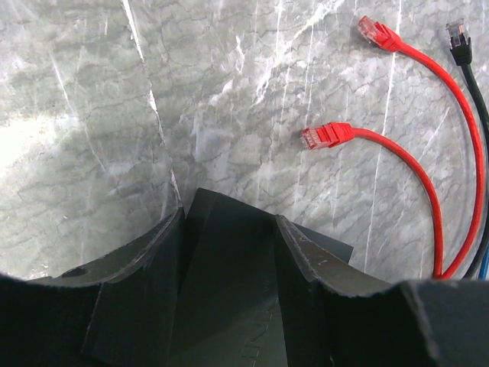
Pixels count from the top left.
The red plug seen at (376,32) is roughly 14 millimeters across.
